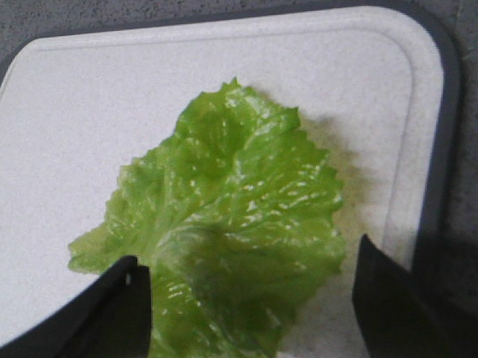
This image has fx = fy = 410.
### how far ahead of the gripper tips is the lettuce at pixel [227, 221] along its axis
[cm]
Around 3.0 cm

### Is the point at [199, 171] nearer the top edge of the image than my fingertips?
Yes

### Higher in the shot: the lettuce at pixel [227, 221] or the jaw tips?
The lettuce at pixel [227, 221]

